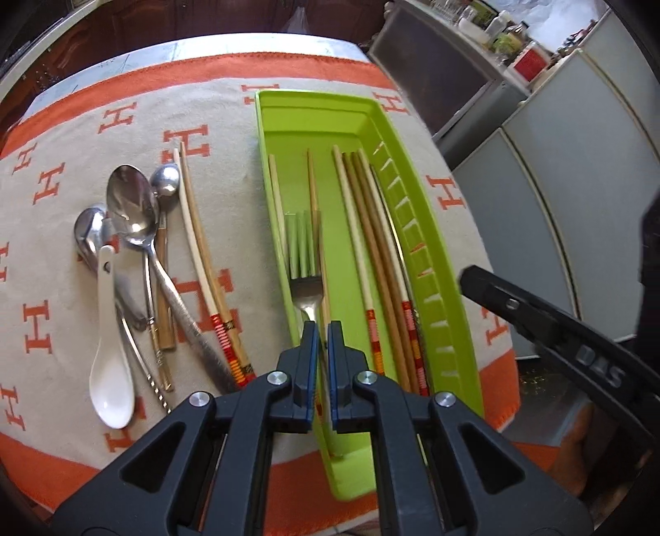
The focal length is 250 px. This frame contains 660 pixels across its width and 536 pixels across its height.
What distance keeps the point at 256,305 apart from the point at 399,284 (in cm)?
10.9

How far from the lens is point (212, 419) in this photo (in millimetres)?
61

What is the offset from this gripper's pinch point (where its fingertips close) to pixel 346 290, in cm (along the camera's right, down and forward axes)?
(1.7, -1.2, 5.5)

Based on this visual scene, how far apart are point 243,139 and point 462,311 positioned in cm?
23.1

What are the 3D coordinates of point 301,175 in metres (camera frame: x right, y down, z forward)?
(-0.018, -0.072, 0.209)

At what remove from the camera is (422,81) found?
0.612 metres

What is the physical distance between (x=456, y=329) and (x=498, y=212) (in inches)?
19.78

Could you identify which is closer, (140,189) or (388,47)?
(140,189)

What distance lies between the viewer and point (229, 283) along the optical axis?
166 millimetres

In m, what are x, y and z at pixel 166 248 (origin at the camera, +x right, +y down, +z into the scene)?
(-0.113, -0.008, 0.159)

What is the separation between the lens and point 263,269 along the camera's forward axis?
0.577 feet

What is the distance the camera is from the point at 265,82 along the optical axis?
0.245 meters

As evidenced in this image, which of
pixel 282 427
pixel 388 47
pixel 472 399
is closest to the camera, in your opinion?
pixel 282 427

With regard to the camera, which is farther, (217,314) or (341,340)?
(217,314)

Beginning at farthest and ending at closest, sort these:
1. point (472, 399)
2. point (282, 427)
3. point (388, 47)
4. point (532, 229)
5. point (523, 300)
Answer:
point (388, 47), point (532, 229), point (472, 399), point (523, 300), point (282, 427)

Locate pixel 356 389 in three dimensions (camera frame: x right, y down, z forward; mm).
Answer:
(11, 45, 78)

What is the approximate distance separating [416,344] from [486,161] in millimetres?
567

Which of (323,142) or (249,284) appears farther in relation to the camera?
(323,142)

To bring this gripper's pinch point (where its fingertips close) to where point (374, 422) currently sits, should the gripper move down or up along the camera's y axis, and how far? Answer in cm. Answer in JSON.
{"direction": "down", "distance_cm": 1.7}

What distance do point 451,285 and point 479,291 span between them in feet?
0.149

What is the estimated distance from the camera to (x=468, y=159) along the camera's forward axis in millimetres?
562

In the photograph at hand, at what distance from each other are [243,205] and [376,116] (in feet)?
0.494

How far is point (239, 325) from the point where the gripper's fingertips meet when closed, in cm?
6.3

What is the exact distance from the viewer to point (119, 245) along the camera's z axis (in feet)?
0.487

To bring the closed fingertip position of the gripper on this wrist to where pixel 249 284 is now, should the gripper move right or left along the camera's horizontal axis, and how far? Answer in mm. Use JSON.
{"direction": "left", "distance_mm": 50}

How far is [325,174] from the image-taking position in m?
0.216

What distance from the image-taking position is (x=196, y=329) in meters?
0.145
